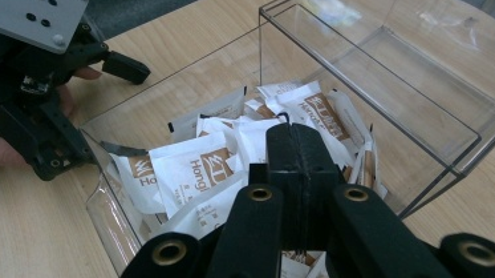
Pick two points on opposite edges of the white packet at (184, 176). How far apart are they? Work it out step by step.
Physical span ≈ 4.2 cm
Opposite edges: (159, 184), (225, 165)
Apparent span = √((225 - 159)² + (184 - 165)²) = 69 px
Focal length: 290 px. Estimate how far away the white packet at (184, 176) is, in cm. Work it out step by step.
Depth = focal length · physical span / apparent span = 290 · 4.2 / 69 = 17.7 cm
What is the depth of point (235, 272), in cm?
5.0
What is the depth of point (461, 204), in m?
0.235
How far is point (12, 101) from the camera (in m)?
0.188
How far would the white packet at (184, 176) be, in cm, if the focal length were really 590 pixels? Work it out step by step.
Depth = focal length · physical span / apparent span = 590 · 4.2 / 69 = 35.9 cm
